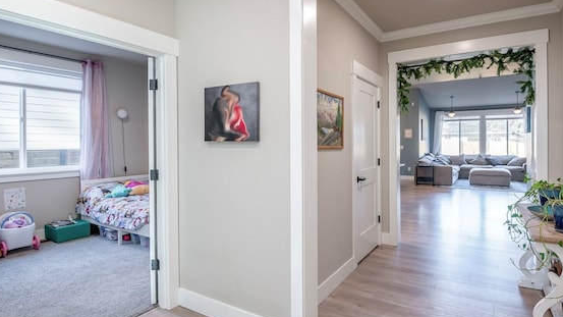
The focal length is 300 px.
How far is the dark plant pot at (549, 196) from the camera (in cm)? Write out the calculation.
Edge pixels: (538, 196), (559, 196)
Physical span ≈ 15.2 cm
Apparent span = 559 - 538 = 21 px
Distance from the camera = focal length × physical span / apparent span = 300 × 15.2 / 21 = 217.1 cm
